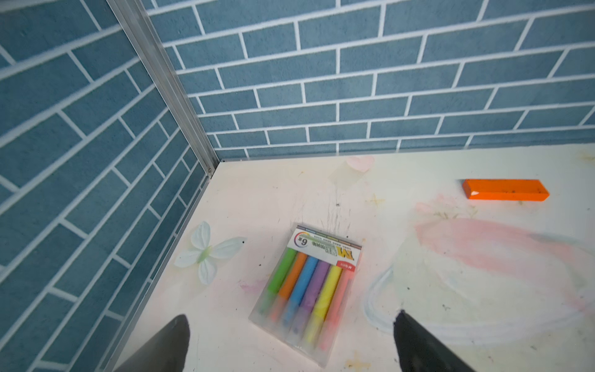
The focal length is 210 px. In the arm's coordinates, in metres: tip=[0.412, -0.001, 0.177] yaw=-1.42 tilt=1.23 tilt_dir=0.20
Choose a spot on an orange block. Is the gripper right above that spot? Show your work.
Orange block: at (480, 189)
Going straight down, the gripper lands at: (315, 368)
Offset right in the picture ~ 0.261 m
Offset up in the picture ~ 0.189 m
Picture right, in the arm's axes = (cos(yaw), sin(yaw)) = (cos(-1.42), sin(-1.42)) = (0.150, -0.989)
Picture up, in the arm's axes = (-sin(yaw), cos(yaw)) = (0.989, 0.150)
Move = offset right * picture right + offset up * picture up = 0.261 * (0.150, -0.989) + 0.189 * (0.989, 0.150) = (0.226, -0.230) m
Target = tip + move = (0.412, -0.001) + (0.226, -0.230) = (0.638, -0.231) m
Length of the move = sqrt(0.226**2 + (-0.230)**2) = 0.322 m
Lined up (within 0.02 m)? 0.322 >= 0.02, so no
